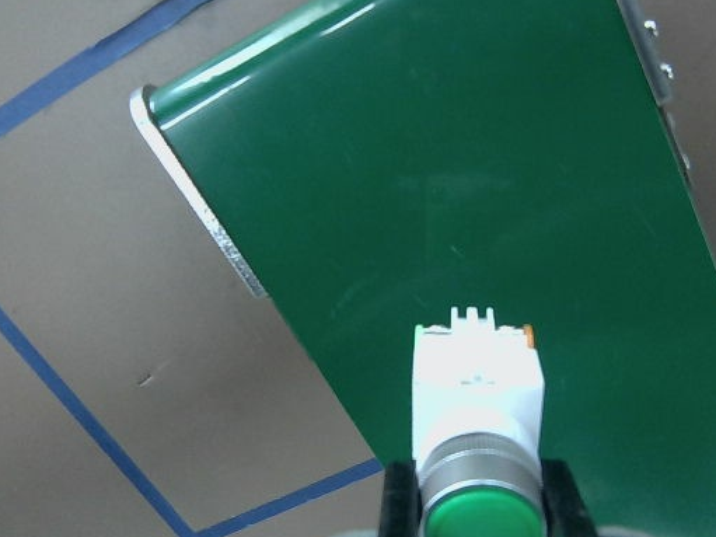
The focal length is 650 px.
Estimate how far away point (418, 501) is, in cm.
14.3
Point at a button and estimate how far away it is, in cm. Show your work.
Location: (478, 421)
Edge pixels: (412, 445), (538, 443)
Size in the image = sqrt((538 - 412)^2 + (445 - 443)^2) = 126 px
True size: about 2.9 cm
Depth = focal length * true size / size in the image = 650 * 2.9 / 126 = 15.0 cm
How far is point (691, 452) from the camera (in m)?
0.26
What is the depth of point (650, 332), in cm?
24.0
